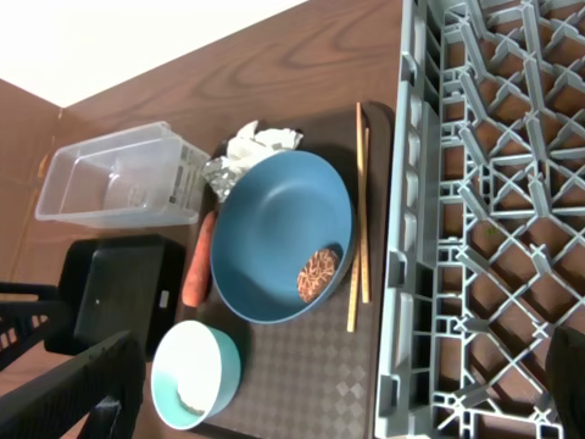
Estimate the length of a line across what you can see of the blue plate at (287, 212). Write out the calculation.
Real size: about 19.8 cm
Opposite edges: (282, 153), (282, 321)
Apparent size = 321 - 153 = 168 px
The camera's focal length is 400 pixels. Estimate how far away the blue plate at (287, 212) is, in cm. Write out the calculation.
Distance = focal length * real size / apparent size = 400 * 19.8 / 168 = 47.1 cm
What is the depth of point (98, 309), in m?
0.66
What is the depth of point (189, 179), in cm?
57.4
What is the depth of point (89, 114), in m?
0.89
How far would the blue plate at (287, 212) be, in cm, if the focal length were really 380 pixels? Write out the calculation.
Distance = focal length * real size / apparent size = 380 * 19.8 / 168 = 44.8 cm
